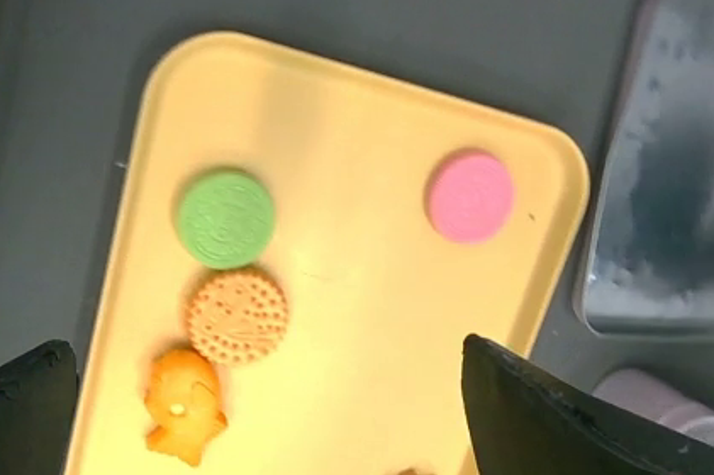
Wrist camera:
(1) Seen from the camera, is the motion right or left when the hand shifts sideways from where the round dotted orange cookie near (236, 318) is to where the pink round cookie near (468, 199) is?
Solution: Right.
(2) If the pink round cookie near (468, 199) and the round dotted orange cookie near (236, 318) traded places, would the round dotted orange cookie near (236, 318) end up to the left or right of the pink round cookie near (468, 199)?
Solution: Right.
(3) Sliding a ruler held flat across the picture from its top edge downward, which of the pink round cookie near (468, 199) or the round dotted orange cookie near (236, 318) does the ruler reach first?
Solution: The pink round cookie.
